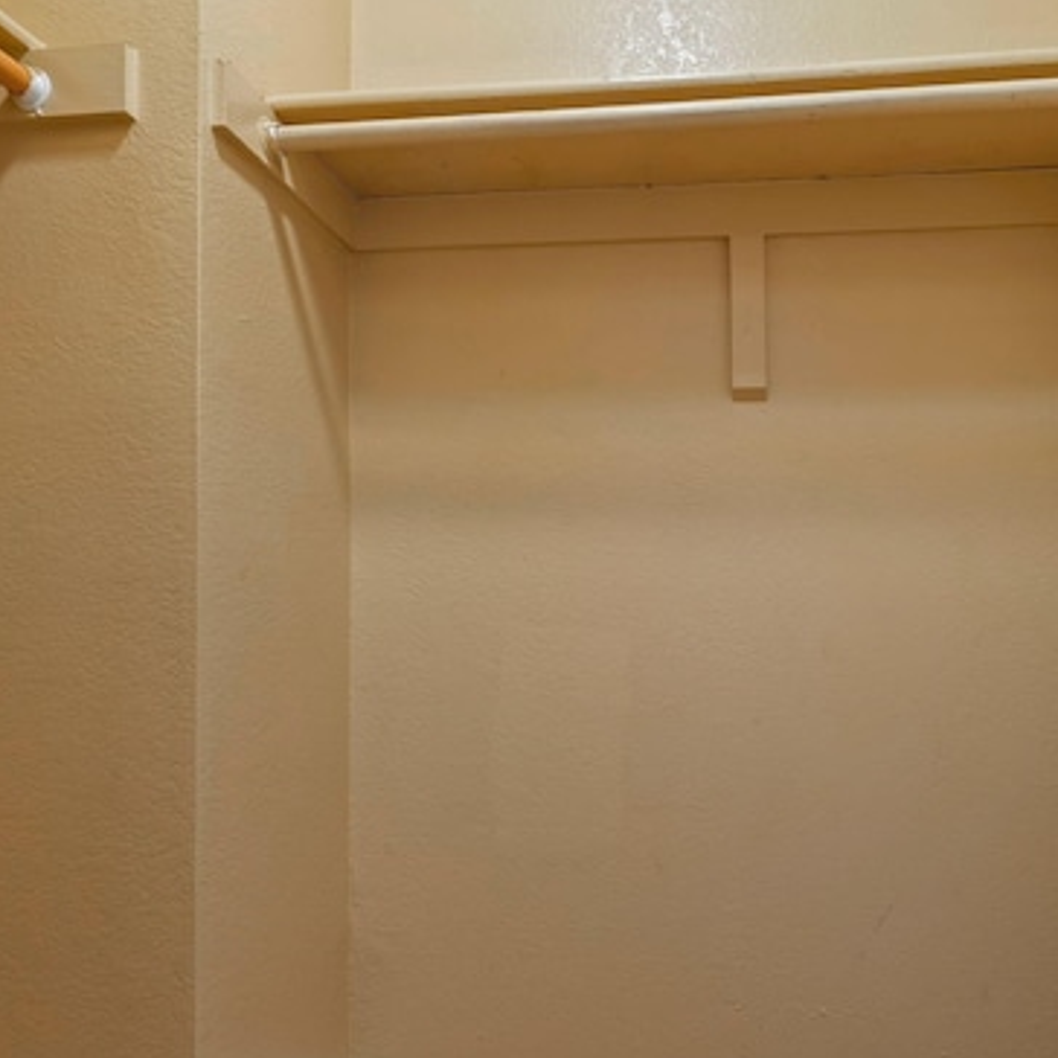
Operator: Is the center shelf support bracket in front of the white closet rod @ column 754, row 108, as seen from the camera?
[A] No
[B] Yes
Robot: A
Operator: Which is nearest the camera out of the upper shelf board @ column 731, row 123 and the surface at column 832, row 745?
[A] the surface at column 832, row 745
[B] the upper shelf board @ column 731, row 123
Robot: B
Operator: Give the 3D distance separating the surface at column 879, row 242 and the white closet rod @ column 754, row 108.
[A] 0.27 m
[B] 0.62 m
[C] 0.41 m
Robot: C
